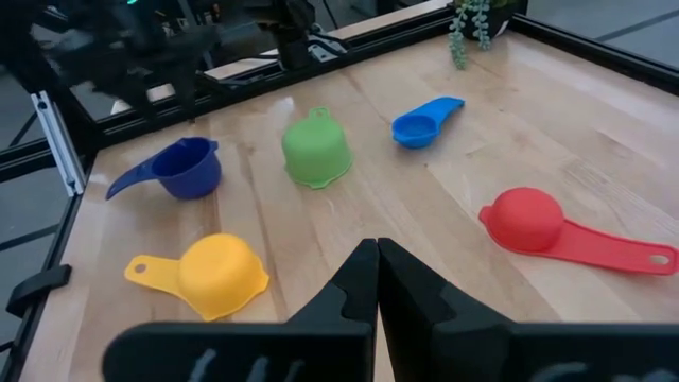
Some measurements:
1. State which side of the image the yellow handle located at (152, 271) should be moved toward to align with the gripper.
right
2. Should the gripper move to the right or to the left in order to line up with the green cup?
left
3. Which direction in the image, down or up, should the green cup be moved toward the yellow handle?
down
